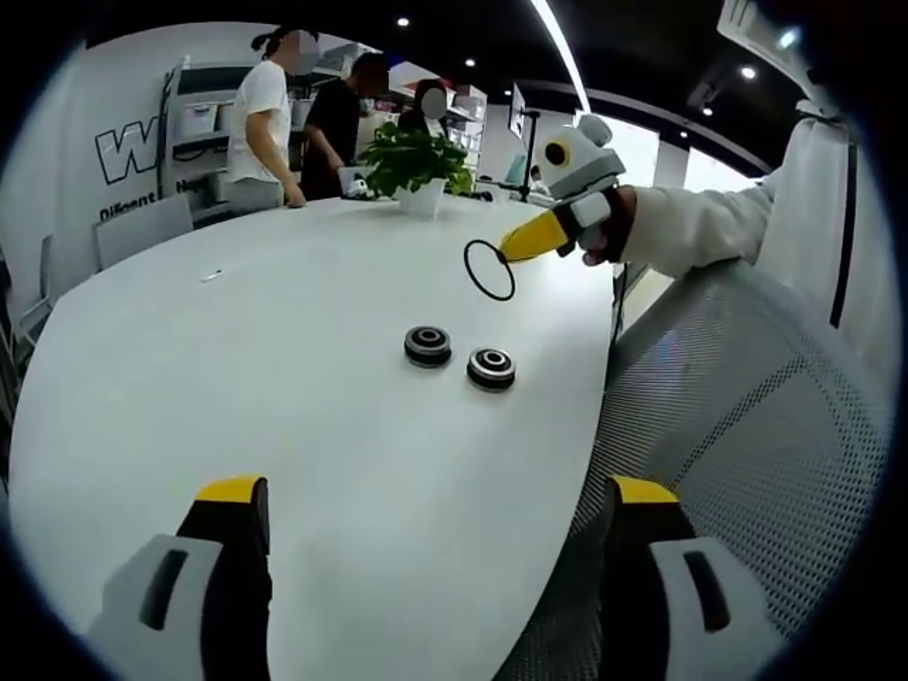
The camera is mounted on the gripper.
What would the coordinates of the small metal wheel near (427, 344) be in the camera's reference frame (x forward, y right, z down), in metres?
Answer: [0.263, -0.017, -0.002]
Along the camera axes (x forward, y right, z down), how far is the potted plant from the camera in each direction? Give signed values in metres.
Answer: [0.753, -0.094, -0.531]
